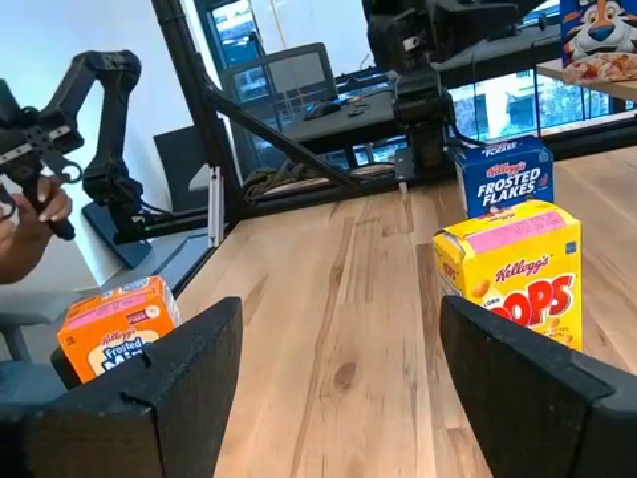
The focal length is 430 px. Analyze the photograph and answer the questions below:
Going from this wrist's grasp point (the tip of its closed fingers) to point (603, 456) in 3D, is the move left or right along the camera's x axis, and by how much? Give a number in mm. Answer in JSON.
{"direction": "right", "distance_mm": 30}

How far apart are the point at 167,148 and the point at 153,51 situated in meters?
0.727

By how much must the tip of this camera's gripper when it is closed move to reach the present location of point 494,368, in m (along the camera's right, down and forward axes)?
(0.026, 0.006, -0.028)

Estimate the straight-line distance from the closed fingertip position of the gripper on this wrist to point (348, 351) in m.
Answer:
0.287

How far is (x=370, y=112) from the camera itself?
1.167 m

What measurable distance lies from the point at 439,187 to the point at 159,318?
521mm

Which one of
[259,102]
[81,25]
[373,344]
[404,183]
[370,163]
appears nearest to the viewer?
[373,344]

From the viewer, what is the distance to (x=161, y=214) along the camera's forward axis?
35.30 inches

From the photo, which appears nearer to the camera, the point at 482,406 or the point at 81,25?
the point at 482,406

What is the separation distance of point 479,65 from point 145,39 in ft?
9.753

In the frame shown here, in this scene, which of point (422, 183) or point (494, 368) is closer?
point (494, 368)

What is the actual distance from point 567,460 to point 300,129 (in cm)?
120.3

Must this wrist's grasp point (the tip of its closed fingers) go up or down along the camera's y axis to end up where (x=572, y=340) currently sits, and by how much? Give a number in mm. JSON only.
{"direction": "down", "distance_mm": 45}

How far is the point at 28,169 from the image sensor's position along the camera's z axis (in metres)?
0.552

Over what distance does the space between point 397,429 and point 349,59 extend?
11.218 feet

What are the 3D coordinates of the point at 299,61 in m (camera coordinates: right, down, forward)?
(-0.084, -0.755, 1.832)

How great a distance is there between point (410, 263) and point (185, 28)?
528 mm

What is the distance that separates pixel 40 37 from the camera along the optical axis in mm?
2571

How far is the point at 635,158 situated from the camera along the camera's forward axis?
0.604 metres

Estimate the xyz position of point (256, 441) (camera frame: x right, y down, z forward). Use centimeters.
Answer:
(-4.6, 14.9, 31.5)

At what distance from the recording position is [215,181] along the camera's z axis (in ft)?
2.512

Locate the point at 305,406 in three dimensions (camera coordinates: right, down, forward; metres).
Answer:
(-0.010, 0.131, 0.335)

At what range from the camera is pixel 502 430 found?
0.080 m

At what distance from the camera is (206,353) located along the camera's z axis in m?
0.078

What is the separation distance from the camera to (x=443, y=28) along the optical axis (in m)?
0.421

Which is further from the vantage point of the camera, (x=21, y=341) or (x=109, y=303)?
(x=21, y=341)

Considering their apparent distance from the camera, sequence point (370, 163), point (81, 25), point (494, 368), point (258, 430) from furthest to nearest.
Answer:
point (81, 25)
point (370, 163)
point (258, 430)
point (494, 368)
